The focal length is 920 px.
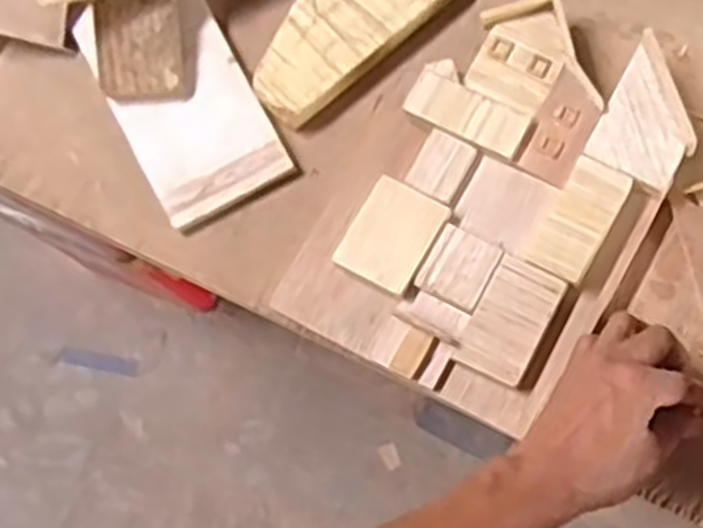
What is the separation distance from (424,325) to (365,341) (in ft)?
0.135

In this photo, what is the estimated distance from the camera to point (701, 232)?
582 mm

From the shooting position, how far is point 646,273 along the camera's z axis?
0.589 m

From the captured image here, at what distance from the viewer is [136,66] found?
67.8 centimetres

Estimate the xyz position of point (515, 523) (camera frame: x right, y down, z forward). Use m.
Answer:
(0.085, 0.134, 0.465)

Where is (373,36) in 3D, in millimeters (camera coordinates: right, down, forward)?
(21, -155, 656)

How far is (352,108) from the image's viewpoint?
25.93 inches

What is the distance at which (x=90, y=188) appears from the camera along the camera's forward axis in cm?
69.5

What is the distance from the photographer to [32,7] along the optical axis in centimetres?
70.2

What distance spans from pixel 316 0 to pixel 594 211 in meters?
0.244

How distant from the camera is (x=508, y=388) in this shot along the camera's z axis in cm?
57.2

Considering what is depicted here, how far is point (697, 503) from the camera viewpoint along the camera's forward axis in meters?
0.546

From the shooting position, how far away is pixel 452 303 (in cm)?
58.8

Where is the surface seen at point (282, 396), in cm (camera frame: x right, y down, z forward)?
(-8.9, 19.8, 142.8)

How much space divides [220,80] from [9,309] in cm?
97.0
